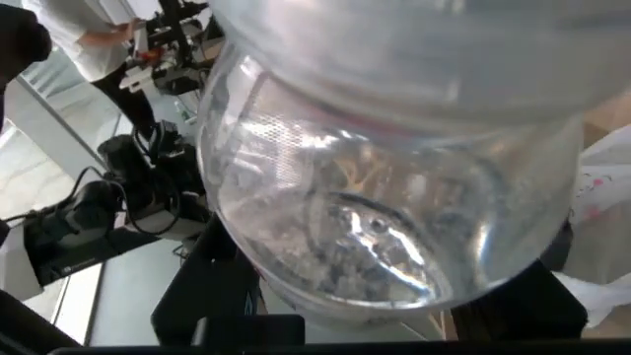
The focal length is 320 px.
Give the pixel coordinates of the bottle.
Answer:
[384,197]

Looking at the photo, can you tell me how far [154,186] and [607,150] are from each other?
0.762 meters

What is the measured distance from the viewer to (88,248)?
0.583m

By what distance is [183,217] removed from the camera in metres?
0.602

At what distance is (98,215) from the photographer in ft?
1.809

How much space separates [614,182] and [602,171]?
2.6 centimetres

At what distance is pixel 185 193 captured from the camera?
59.3cm

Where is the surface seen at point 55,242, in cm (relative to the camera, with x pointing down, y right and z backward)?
(11.6, -45.8, -56.4)

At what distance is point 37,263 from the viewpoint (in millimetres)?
568

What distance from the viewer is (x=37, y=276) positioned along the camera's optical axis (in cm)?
56.8

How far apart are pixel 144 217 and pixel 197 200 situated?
0.308 ft

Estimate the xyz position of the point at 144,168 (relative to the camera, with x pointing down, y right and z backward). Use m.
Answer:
(-0.014, -0.294, -0.553)

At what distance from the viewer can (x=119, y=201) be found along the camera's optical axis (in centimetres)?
56.9

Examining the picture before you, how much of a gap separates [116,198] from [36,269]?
0.195 meters

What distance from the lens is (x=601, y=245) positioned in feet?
1.623
